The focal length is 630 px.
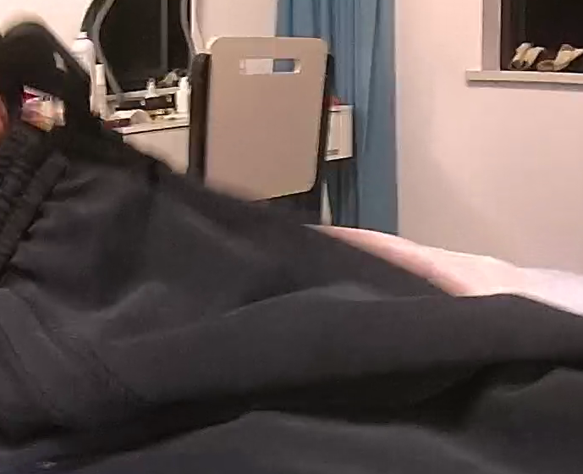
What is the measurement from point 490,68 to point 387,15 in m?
0.368

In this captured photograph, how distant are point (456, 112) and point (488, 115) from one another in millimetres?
108

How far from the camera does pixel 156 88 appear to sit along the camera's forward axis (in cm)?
179.9

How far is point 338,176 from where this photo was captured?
1.945m

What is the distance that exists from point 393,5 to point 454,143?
19.02 inches

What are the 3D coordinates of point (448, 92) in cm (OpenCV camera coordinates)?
(44.5, -43.4, 179.3)

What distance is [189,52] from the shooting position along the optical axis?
185.3 centimetres

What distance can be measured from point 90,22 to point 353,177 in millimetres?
922

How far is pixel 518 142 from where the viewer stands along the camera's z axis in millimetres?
1641

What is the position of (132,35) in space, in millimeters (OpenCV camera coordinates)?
(-467, -573, 1699)

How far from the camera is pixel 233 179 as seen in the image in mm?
1270

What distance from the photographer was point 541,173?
160.0 centimetres

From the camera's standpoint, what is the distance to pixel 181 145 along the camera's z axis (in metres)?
1.463

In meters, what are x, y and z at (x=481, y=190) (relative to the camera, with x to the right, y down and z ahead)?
(0.538, -0.140, 1.754)

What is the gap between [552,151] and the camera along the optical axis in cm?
156.5

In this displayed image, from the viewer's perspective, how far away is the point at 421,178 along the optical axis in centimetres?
192.0
